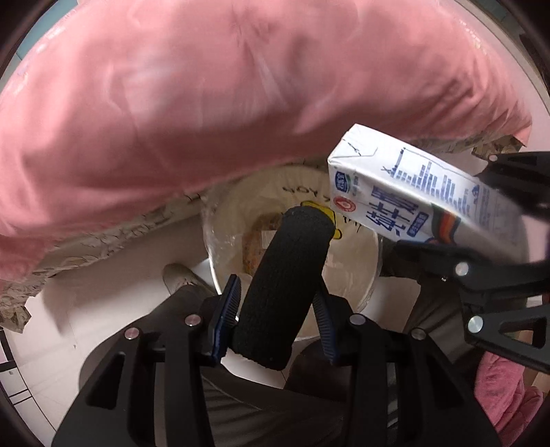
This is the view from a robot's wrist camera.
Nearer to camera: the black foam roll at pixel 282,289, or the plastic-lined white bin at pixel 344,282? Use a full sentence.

In this photo, of the black foam roll at pixel 282,289 and the plastic-lined white bin at pixel 344,282, the one closer to the camera is the black foam roll.

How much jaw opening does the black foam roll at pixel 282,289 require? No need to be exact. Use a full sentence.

The width of the black foam roll at pixel 282,289 is 3 centimeters.

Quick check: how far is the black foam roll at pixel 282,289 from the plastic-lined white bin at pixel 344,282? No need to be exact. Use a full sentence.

Going straight from the black foam roll at pixel 282,289 to the plastic-lined white bin at pixel 344,282 covers 29 centimeters.

